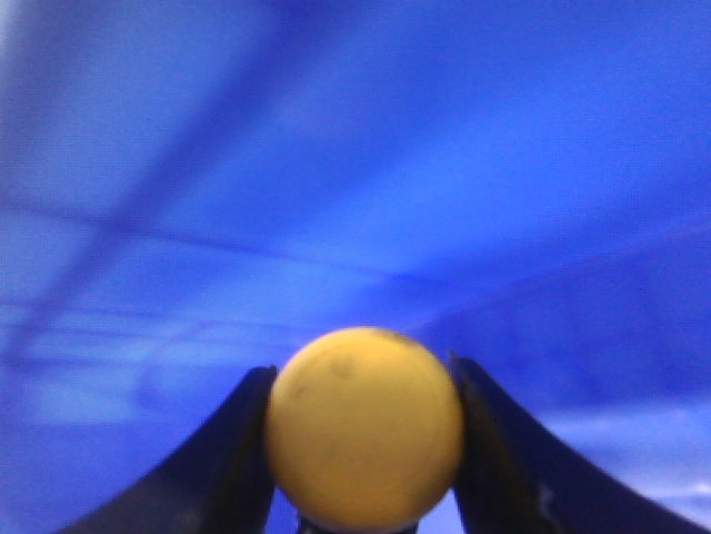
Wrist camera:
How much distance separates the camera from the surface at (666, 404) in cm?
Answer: Roughly 14.7 centimetres from the viewpoint.
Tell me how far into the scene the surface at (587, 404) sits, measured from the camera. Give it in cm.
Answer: Approximately 16.3 centimetres.
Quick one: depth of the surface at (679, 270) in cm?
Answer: Close to 14.9 centimetres.
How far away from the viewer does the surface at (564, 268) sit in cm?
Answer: About 17.4 centimetres from the camera.
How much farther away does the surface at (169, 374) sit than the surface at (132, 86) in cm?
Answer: Around 15.9 centimetres, I think.
